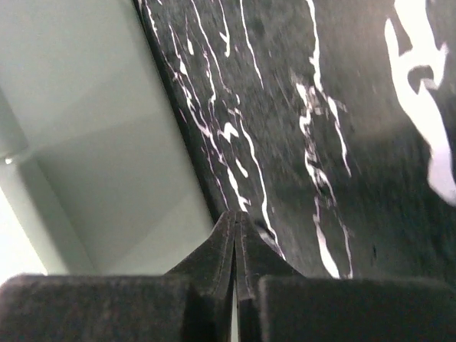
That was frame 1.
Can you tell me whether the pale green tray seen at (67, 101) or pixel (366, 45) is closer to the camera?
pixel (366, 45)
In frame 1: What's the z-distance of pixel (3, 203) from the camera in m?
0.174
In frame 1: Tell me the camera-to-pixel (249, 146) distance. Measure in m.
0.161
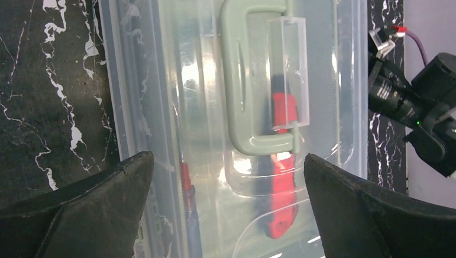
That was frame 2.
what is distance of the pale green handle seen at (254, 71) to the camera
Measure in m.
0.180
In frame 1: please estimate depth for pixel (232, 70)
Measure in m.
0.146
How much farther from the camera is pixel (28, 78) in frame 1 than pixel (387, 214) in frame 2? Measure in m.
0.107
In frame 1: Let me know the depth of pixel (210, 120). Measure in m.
0.189
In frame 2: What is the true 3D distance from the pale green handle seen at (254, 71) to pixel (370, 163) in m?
0.536
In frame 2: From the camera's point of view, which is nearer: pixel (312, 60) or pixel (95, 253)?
pixel (95, 253)
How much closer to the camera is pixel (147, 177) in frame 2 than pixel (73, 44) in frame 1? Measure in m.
0.045
